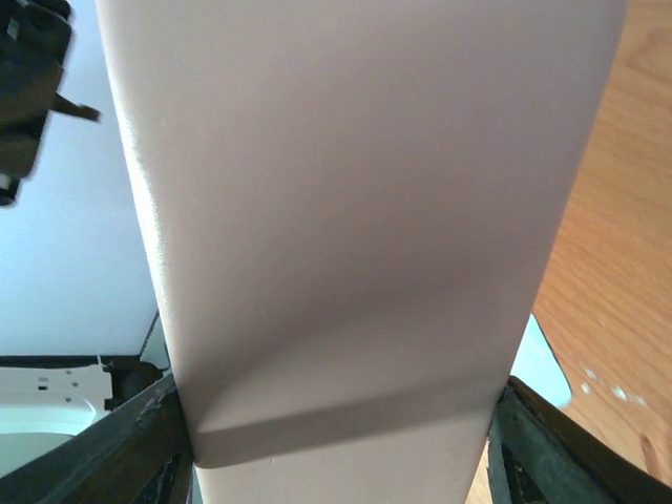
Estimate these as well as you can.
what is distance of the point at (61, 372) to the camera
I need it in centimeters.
It's 43.5cm away.

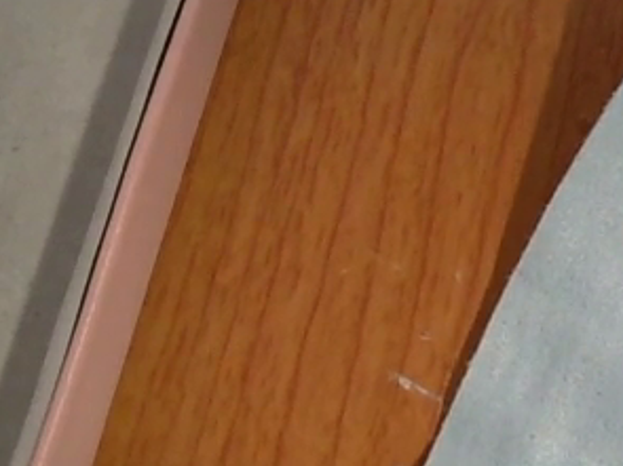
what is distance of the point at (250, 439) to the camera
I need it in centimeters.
It's 10.2cm away.

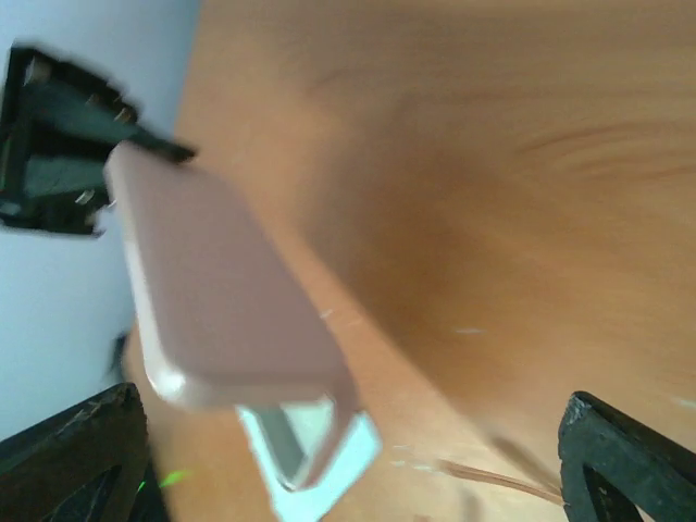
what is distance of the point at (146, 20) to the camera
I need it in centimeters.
It's 57.6cm away.

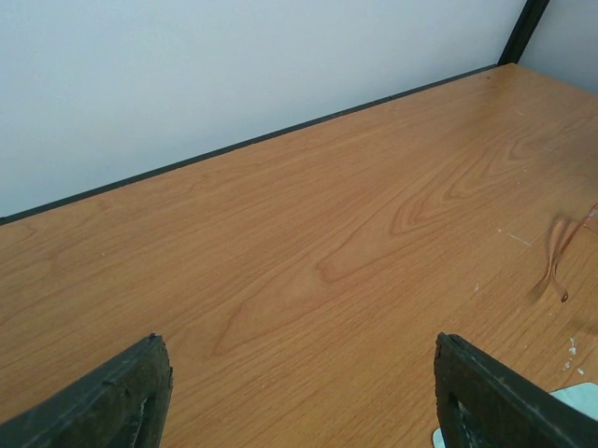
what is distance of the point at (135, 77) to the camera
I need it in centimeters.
It's 35.0cm away.

